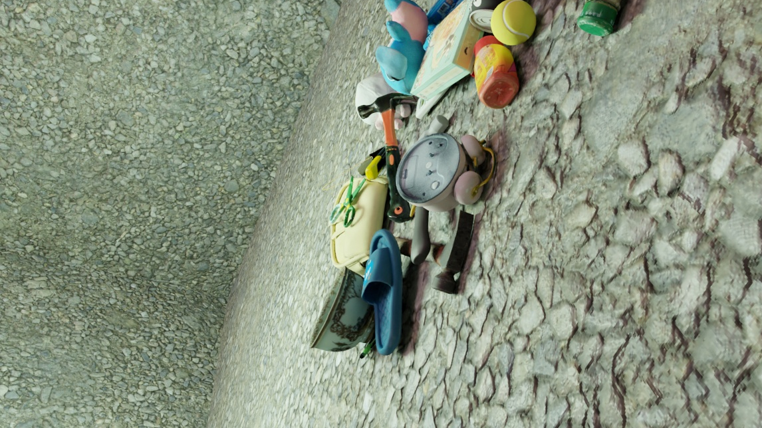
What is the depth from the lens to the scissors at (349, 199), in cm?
127.5
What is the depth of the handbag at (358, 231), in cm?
127.7
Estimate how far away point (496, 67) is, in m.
0.900
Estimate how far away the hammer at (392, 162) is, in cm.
122.5
